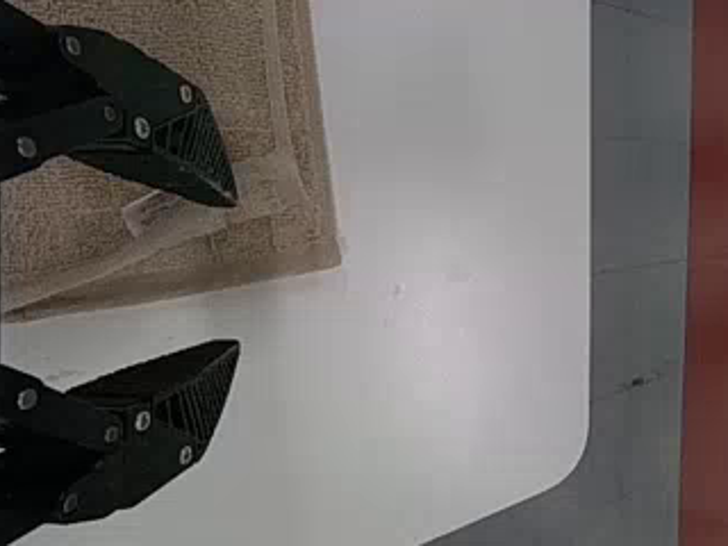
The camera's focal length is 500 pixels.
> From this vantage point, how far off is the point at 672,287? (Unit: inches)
I'd say 66.6 in.
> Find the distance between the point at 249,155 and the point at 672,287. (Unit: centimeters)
They're about 187.8 cm apart.
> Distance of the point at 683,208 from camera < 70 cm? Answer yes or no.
No.
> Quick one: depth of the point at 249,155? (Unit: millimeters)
That's 231 mm.
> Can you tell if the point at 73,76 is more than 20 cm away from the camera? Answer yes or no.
No.
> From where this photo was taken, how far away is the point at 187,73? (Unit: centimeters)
Estimated at 21.7 cm.
